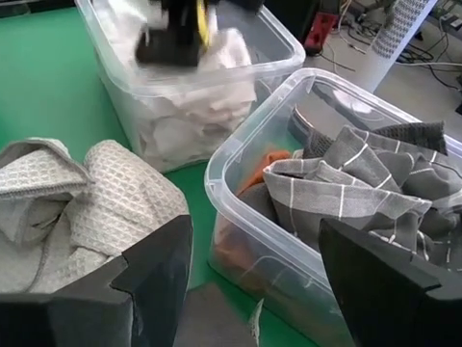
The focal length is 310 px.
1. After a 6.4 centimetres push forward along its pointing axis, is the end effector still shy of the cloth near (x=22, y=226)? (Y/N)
Y
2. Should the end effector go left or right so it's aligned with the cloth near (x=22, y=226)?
left
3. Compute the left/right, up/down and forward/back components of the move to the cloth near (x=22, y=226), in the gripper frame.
18.6 centimetres left; 7.8 centimetres down; 13.5 centimetres forward
